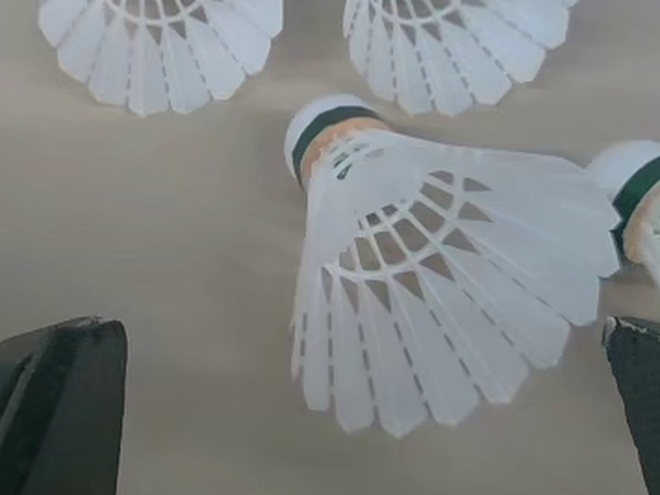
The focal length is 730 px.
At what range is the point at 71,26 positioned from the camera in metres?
0.224

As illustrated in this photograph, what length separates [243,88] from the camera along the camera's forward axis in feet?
0.781

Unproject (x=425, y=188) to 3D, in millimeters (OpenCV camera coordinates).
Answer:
(23, -14, 175)

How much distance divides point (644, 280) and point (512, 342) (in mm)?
57

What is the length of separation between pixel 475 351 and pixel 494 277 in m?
0.018

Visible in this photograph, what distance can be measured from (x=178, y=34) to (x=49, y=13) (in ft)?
0.134

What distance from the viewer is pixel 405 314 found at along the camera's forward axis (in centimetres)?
16.0

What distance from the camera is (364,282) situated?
16.7cm

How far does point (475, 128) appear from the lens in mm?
232

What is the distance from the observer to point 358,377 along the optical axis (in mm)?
156

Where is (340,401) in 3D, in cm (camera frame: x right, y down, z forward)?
(0.2, 3.4, 16.1)

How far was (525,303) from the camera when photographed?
0.159 metres

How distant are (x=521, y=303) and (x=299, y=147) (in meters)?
0.075

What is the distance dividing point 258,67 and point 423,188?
8.1cm

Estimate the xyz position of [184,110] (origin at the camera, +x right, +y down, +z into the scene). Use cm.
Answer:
(-4.6, -4.3, 22.8)

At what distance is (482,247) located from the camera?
0.166 m

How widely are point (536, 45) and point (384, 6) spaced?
49 millimetres

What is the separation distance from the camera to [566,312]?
15.7 centimetres
